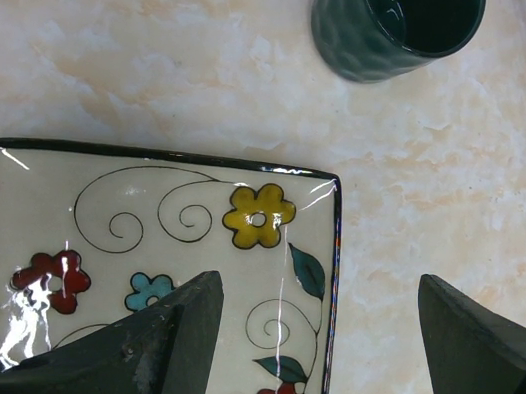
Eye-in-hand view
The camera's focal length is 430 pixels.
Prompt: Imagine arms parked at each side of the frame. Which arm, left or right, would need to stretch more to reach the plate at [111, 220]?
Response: right

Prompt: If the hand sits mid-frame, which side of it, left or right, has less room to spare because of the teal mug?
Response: right

